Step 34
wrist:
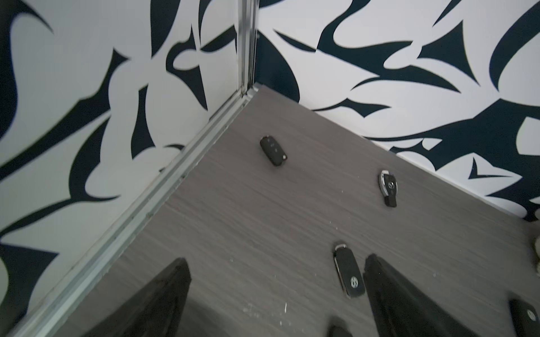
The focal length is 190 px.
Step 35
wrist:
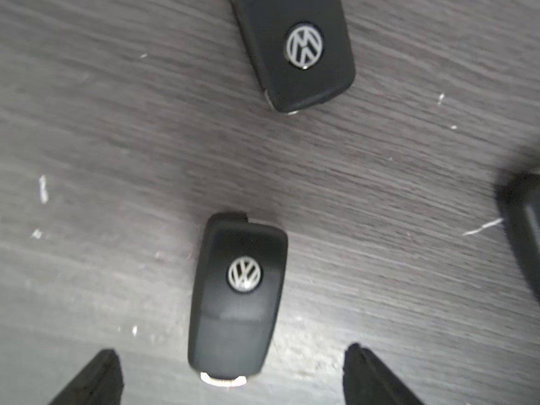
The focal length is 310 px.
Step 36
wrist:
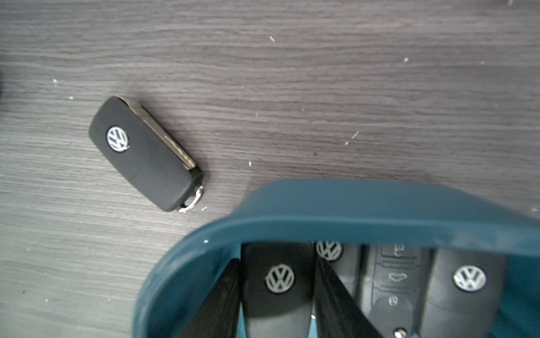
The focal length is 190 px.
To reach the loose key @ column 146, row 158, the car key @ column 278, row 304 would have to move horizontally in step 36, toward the left.
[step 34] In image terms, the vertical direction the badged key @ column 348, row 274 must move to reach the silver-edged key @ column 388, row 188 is up.
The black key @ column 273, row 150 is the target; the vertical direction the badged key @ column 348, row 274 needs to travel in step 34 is up.
